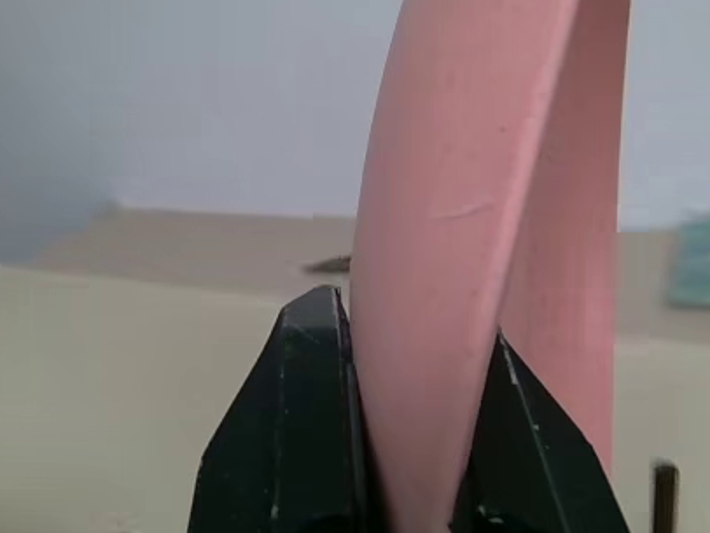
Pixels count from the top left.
Let me know the depth of the point at (380, 348).

6.6 centimetres

What distance separates the point at (275, 341) from the camera?

7.3 centimetres

Compute the depth of the point at (432, 287) in camera coordinates.

6.1 centimetres

Estimate depth: the point at (499, 4).

6.2 centimetres

Estimate depth: the point at (420, 425).

6.3 centimetres

camera to the point at (462, 484) distance pls

6.2 centimetres

I'd like the distance from the camera to the point at (509, 430).

6.4 centimetres

Distance from the point at (509, 430) to the point at (499, 4)?

3.8 centimetres

